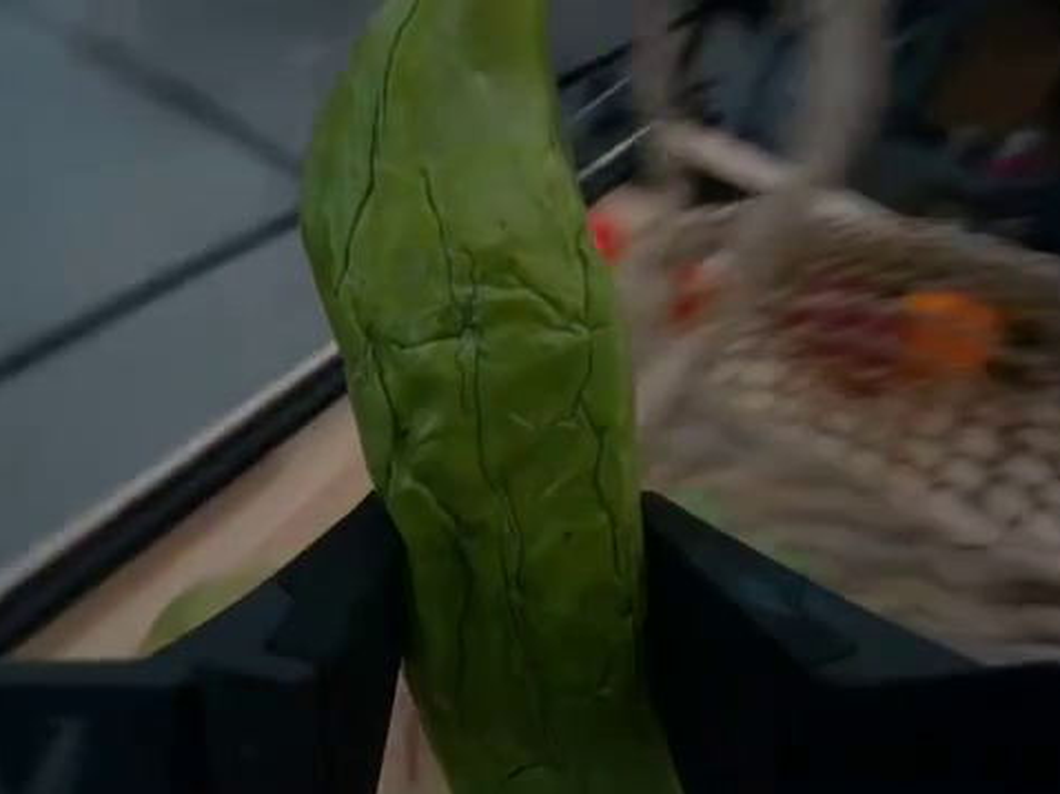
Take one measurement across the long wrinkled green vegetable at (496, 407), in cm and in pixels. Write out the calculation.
Real span ≈ 3.3 cm
Opposite edges: (359, 440), (627, 377)
Apparent span = √((627 - 359)² + (440 - 377)²) = 275 px
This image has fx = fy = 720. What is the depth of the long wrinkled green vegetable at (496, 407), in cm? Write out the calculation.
Depth = focal length · real span / apparent span = 720 · 3.3 / 275 = 8.6 cm
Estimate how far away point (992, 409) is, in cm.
38.0
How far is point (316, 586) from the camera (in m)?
0.073
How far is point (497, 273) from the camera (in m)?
0.082
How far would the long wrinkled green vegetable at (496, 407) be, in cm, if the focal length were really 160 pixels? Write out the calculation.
Depth = focal length · real span / apparent span = 160 · 3.3 / 275 = 1.9 cm
